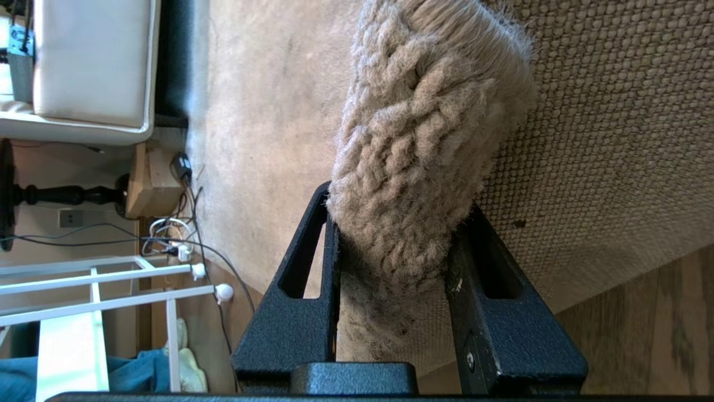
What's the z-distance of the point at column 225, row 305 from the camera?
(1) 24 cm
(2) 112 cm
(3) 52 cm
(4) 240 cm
(2) 112 cm
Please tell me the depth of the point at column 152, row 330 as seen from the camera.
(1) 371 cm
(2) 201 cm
(2) 201 cm
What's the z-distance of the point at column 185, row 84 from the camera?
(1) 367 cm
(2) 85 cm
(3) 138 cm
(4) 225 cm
(3) 138 cm
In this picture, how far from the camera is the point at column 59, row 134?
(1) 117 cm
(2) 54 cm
(1) 117 cm
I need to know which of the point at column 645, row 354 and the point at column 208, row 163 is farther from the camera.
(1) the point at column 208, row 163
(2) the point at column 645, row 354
(1) the point at column 208, row 163
